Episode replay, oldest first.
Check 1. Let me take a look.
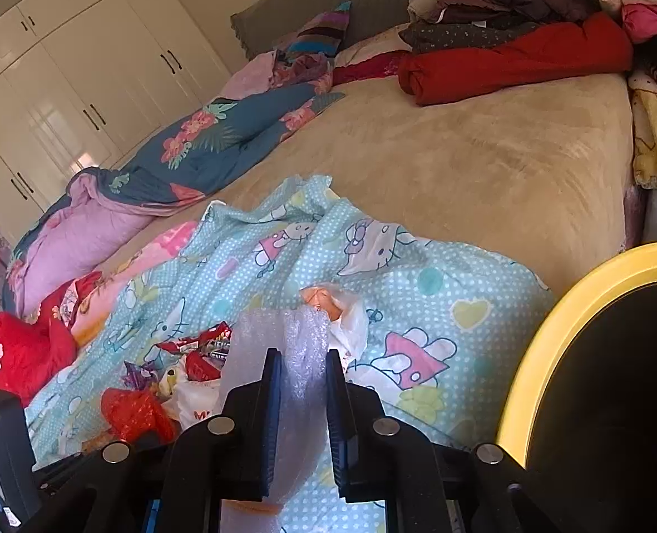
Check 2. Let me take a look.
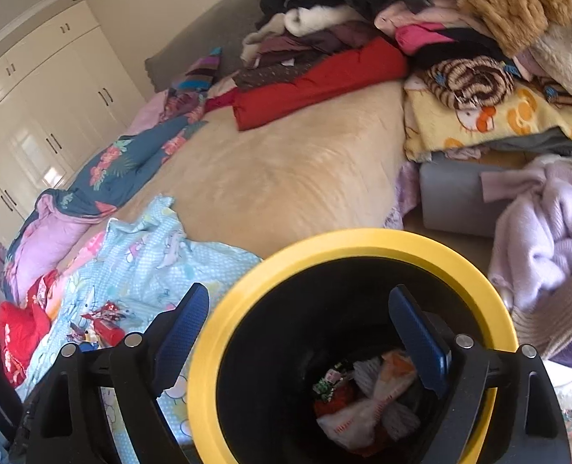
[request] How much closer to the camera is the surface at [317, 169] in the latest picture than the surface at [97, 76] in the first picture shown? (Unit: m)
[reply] 1.53 metres
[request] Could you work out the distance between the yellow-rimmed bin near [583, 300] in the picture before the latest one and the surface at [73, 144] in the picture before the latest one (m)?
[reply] ~2.97 metres
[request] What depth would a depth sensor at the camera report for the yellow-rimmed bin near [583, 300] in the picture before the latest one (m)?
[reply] ~0.17 metres
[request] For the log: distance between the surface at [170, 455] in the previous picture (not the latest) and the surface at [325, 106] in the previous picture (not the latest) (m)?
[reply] ~1.07 metres
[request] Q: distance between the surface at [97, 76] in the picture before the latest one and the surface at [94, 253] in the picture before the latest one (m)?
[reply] ~2.02 metres
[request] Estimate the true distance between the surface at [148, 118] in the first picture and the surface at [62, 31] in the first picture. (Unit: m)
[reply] ~1.20 metres
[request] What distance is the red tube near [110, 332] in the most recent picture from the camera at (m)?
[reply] ~0.31 metres
